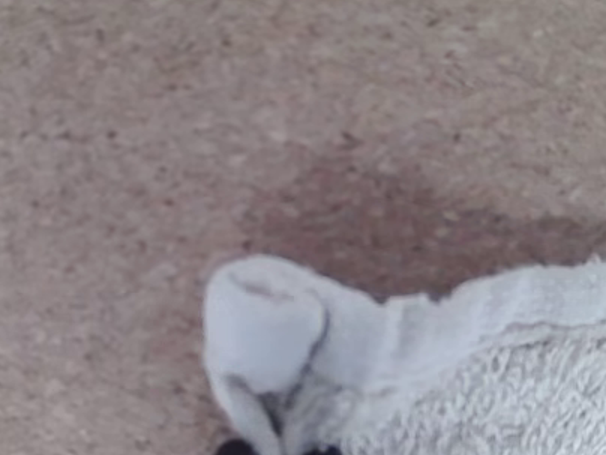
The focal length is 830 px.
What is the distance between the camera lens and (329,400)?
11.1 cm

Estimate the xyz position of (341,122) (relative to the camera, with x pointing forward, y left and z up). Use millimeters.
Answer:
(90, -4, 11)

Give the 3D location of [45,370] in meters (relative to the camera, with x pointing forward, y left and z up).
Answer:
(0.096, 0.031, -0.017)

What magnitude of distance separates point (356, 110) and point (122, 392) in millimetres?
43

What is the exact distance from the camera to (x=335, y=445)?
0.112 m

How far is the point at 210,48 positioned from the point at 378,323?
4.2 centimetres

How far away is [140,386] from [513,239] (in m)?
0.048

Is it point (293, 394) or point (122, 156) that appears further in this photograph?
point (293, 394)

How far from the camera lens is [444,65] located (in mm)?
88

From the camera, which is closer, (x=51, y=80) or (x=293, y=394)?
(x=51, y=80)

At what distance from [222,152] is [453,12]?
0.030 meters

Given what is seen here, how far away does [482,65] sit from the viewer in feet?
0.291

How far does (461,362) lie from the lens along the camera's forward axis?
111 millimetres

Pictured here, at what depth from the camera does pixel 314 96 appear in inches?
3.49

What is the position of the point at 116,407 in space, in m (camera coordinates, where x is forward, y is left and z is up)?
(0.098, 0.023, -0.022)

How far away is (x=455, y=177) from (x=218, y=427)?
0.043 m

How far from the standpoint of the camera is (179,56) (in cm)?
8.7

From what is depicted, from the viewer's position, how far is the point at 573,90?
90mm

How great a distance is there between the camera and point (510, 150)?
3.60 inches

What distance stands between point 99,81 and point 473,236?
4.6 cm
